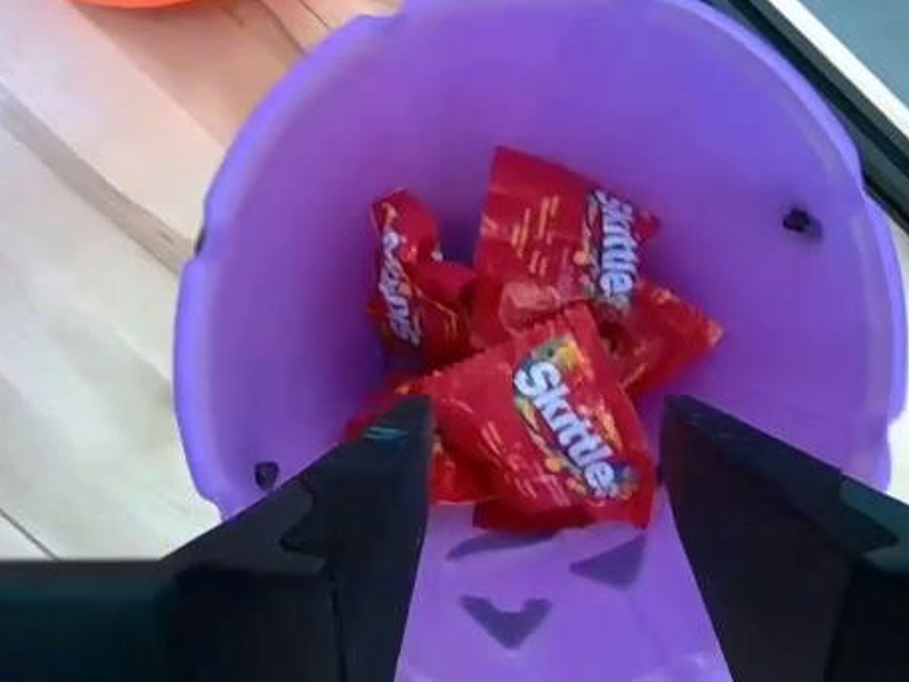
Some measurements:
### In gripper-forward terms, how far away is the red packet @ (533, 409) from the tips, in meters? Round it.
0.10 m

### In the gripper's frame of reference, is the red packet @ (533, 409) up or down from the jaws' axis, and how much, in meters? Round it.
0.05 m down

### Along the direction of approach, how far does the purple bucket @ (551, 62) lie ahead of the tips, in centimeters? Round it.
10 cm

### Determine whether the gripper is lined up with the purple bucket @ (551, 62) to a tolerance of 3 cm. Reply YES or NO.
NO

